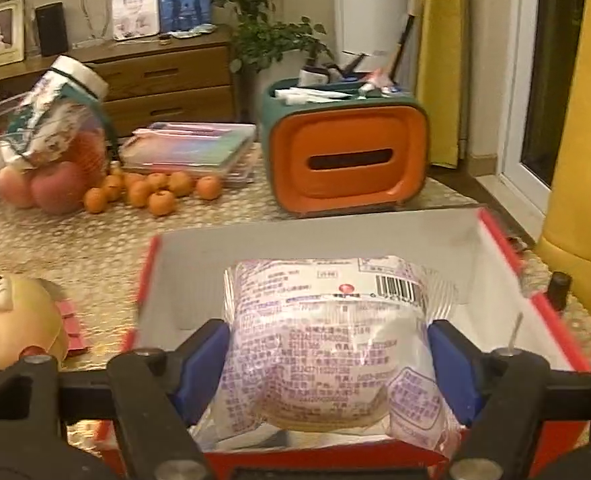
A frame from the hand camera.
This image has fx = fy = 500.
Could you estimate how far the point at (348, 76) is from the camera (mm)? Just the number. 606
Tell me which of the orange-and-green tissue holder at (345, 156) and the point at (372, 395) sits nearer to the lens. point at (372, 395)
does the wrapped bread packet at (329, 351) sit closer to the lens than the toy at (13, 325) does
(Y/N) Y
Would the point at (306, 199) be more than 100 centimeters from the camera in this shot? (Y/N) N
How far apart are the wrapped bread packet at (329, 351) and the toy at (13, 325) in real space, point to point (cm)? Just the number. 11.0
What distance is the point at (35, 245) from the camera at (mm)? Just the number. 595
